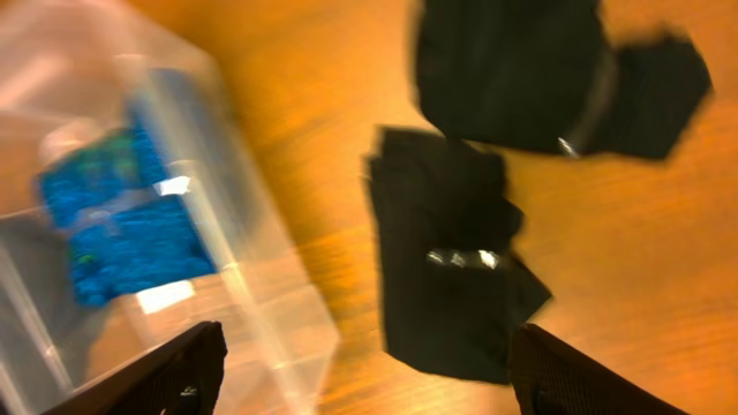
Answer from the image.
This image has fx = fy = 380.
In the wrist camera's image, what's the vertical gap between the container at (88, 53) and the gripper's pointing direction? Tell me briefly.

I'd say 0.058 m up.

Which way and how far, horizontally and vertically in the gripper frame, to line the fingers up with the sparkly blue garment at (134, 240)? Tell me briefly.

Move 0.249 m left and 0.127 m down.

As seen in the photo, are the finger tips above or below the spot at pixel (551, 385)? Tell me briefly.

In the photo, the finger tips are above the spot at pixel (551, 385).

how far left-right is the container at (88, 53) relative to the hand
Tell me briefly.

About 0.246 m left, I think.

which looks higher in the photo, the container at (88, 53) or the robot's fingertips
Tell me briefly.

The container at (88, 53) is higher in the photo.

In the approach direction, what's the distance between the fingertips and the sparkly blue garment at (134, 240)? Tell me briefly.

0.273 m from the fingertips.

